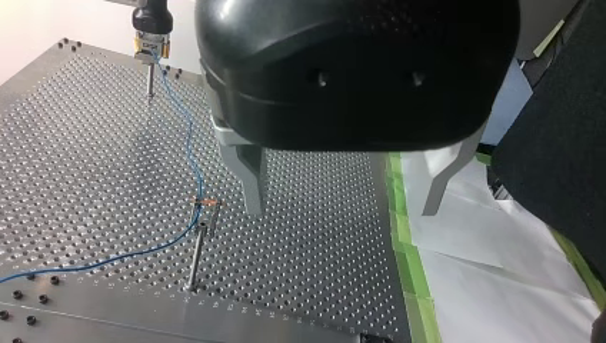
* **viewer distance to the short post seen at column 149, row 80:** 94.7 cm.
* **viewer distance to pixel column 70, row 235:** 62.3 cm.
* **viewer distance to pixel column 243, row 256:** 68.1 cm.
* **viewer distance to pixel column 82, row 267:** 58.7 cm.
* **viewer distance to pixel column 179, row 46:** 119.0 cm.
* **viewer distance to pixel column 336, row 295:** 67.4 cm.
